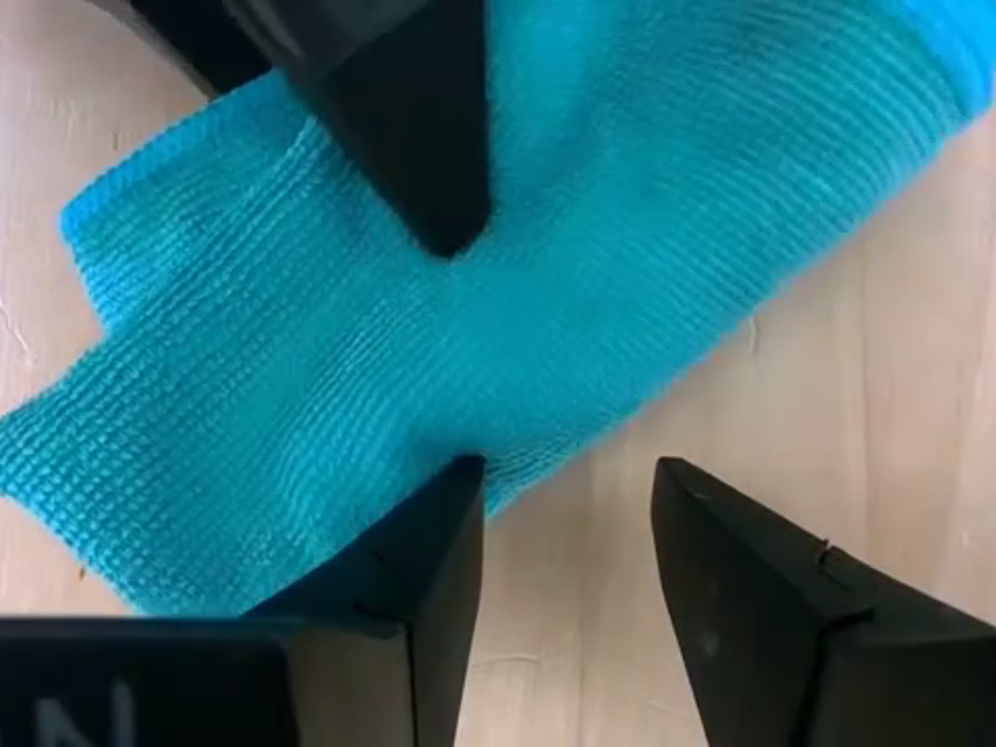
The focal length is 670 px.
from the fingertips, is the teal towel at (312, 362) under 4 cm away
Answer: No
